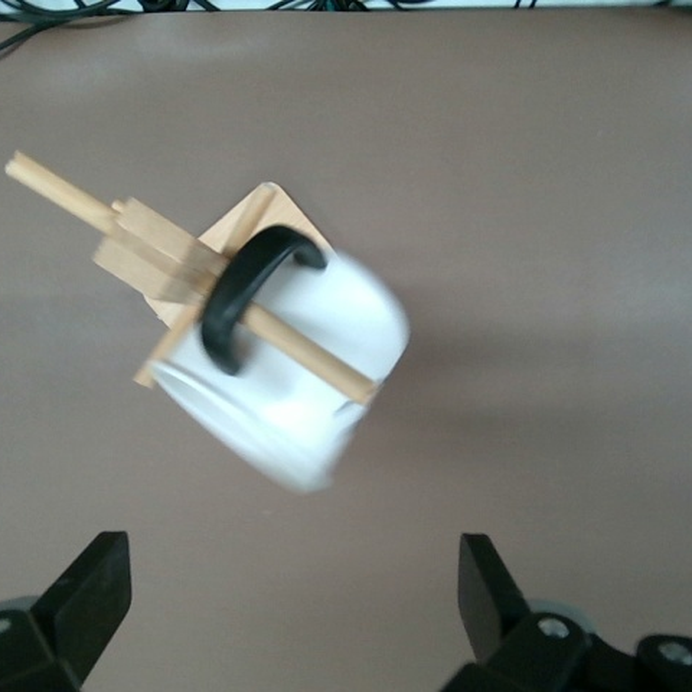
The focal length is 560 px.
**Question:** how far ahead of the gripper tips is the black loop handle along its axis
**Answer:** Around 45 mm

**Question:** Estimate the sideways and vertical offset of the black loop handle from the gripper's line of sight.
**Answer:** Left: 16 mm and up: 92 mm

